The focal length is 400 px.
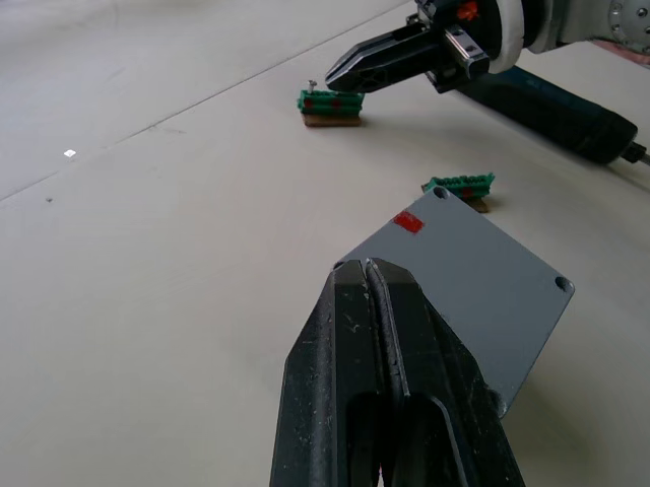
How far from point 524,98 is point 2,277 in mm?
371

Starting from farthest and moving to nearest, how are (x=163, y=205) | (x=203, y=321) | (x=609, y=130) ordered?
1. (x=609, y=130)
2. (x=163, y=205)
3. (x=203, y=321)

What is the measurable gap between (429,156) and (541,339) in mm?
175

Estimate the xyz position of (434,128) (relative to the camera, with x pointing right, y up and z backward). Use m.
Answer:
(0.085, 0.088, -0.310)

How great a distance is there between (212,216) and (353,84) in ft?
0.423

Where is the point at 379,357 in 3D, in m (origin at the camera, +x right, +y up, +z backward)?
(0.009, -0.018, -0.064)

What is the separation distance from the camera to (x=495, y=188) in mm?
281

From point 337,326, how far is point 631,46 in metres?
0.272

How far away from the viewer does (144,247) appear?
188 millimetres

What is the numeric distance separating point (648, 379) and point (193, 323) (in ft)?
0.762

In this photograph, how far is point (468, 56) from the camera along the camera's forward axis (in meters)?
0.217

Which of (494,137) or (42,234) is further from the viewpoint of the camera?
(494,137)

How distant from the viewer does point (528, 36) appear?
0.250 m

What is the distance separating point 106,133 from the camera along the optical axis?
0.227m

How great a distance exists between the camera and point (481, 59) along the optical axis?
0.216 m

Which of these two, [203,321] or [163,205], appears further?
[163,205]

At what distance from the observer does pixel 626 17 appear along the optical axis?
0.223 metres

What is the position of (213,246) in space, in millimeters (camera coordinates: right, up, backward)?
(-55, -2, -197)

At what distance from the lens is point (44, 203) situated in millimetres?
189

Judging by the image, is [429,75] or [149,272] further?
[429,75]

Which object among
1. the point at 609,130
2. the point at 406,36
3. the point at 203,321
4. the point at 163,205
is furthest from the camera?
the point at 609,130

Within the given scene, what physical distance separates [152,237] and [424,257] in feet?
0.417

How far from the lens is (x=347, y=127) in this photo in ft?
0.929
